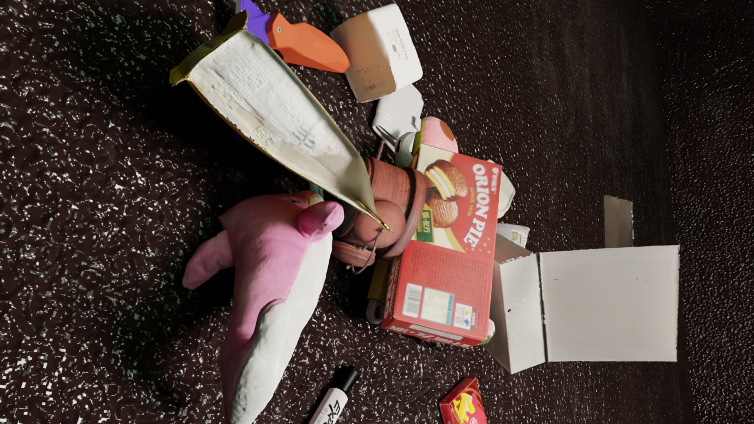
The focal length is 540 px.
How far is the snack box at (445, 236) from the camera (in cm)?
66.9
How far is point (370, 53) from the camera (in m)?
0.69
